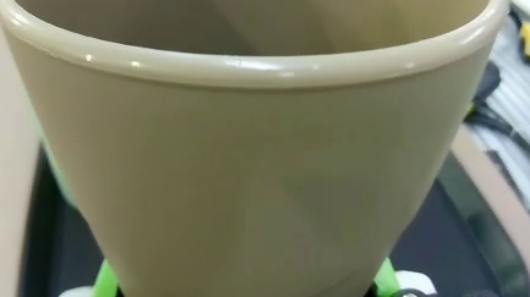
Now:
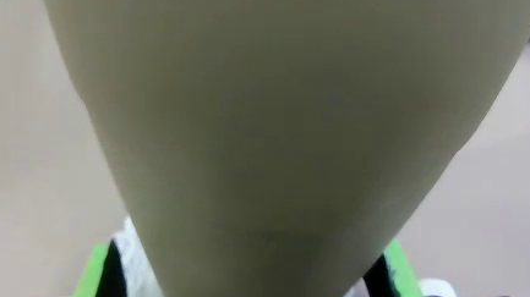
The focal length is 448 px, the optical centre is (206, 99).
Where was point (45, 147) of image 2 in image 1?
out of view
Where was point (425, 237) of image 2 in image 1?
out of view
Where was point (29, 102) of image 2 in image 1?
out of view
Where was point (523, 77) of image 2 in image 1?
out of view
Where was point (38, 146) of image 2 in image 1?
out of view
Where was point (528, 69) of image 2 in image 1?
out of view
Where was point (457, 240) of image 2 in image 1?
out of view
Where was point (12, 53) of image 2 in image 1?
out of view
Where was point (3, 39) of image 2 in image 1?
out of view
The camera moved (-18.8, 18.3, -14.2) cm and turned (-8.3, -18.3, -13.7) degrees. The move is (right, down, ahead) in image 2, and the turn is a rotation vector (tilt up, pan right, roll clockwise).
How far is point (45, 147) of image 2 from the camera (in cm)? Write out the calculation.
Same point in image 1: out of view, so can't triangulate
Depth by eye ≈ 21.1 cm
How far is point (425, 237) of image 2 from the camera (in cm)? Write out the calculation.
Same point in image 1: out of view, so can't triangulate
Depth by eye ≈ 17.3 cm
